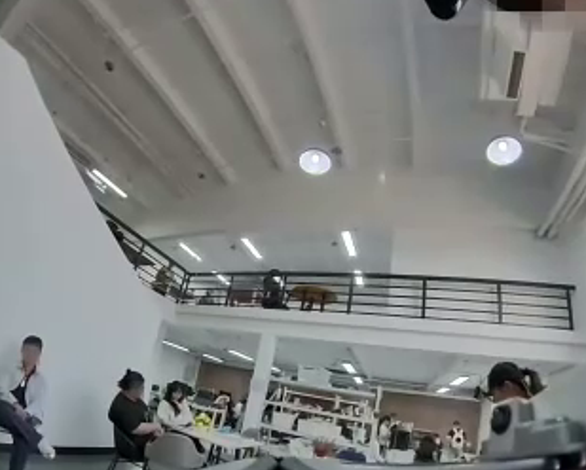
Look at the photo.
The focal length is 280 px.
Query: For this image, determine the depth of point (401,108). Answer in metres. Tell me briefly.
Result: Around 5.10 m.
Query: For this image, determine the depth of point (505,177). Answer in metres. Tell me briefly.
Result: Around 5.41 m.
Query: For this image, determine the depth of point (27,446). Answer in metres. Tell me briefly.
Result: Around 1.12 m.
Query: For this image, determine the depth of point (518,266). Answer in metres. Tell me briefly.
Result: Around 4.44 m.
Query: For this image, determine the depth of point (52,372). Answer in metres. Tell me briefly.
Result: Around 2.10 m.
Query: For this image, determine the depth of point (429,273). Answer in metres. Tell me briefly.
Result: Around 4.88 m.
